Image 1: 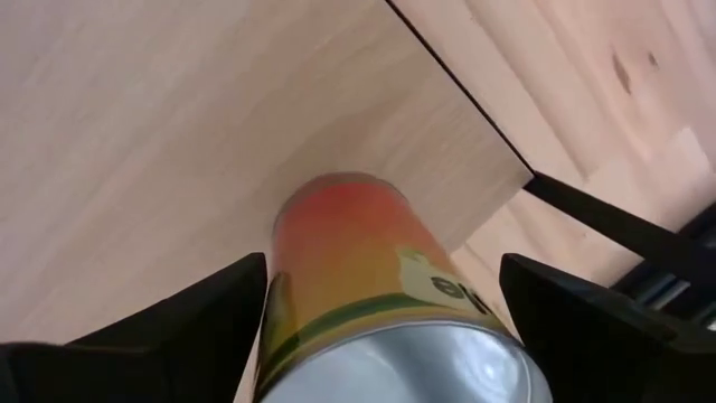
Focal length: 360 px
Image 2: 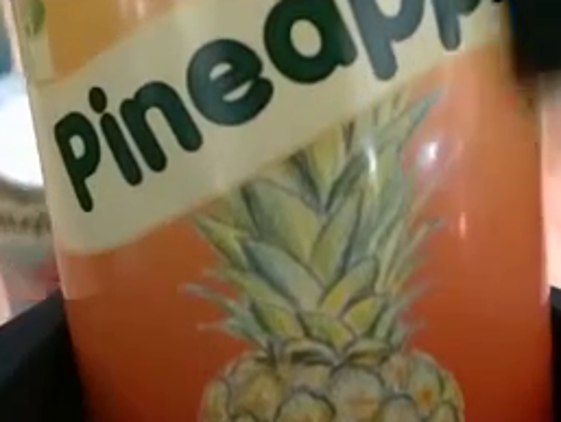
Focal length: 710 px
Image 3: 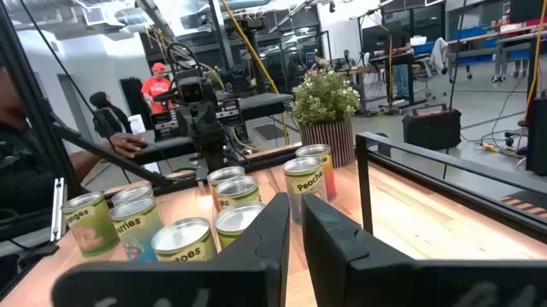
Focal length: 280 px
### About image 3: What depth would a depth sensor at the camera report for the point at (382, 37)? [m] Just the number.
3.926

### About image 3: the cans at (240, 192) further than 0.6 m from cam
No.

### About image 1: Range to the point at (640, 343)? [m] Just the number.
0.062

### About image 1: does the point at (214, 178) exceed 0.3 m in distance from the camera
No.

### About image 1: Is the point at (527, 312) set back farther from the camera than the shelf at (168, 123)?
No.

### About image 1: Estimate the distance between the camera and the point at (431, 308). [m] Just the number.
0.069

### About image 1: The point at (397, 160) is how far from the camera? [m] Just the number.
0.167

